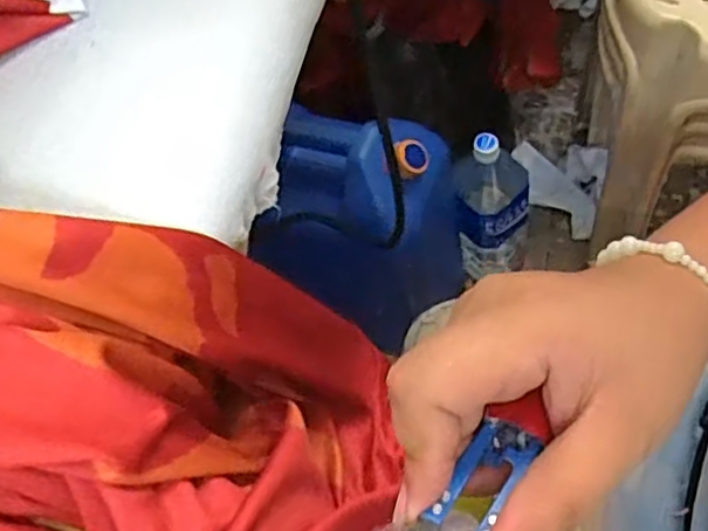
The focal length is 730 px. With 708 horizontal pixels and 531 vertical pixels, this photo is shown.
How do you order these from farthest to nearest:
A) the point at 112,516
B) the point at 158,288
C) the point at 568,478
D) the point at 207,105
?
the point at 207,105
the point at 158,288
the point at 112,516
the point at 568,478

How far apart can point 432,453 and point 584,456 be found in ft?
0.144

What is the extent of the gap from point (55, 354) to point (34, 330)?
15 mm

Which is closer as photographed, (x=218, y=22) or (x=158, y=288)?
(x=158, y=288)

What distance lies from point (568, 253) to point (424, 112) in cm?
35.7

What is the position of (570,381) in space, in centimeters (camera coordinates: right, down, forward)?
(6.5, 3.4, 21.0)

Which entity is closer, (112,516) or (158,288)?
(112,516)

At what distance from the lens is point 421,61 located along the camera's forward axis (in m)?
1.105

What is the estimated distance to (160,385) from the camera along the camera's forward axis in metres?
0.334

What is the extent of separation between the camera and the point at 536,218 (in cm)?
114.6

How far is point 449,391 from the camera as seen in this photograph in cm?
20.3

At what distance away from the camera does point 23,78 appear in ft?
1.314

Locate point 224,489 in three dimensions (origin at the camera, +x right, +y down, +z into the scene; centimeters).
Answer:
(-4.9, 9.1, 32.3)

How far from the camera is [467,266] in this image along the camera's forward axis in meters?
1.095

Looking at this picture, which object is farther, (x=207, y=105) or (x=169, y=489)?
(x=207, y=105)

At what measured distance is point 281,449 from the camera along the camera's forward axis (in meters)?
0.360

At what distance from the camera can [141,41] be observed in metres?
0.408

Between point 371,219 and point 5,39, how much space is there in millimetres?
420

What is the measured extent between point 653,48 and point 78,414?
1.962 ft

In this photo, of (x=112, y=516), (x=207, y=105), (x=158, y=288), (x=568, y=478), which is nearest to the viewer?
(x=568, y=478)

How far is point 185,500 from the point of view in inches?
12.26

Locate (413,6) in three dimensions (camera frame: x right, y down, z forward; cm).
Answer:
(7.7, -32.2, 87.5)

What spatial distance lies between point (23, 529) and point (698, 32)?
62.5 centimetres
